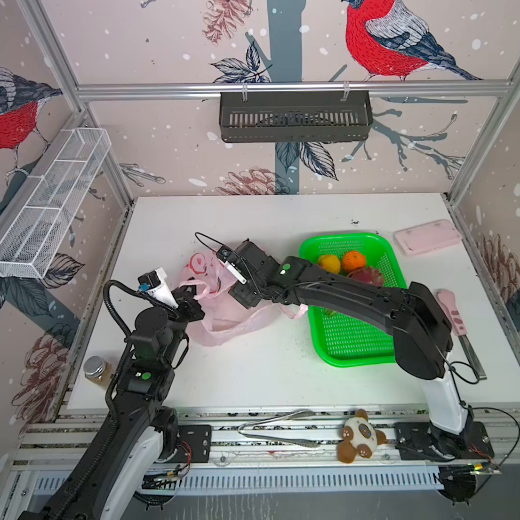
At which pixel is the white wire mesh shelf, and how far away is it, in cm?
(42, 215), 77.6 cm
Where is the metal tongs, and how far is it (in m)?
(292, 413), 0.780 m
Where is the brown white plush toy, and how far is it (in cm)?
(359, 437), 73.1 cm
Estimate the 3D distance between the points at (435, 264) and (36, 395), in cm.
113.0
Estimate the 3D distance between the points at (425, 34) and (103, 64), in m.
0.855
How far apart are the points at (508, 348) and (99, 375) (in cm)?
100.4
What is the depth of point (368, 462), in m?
0.711
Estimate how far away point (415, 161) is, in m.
1.191
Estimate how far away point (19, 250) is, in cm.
71.0
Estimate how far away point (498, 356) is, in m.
0.884
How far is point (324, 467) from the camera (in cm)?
71.8
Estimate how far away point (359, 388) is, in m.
0.819
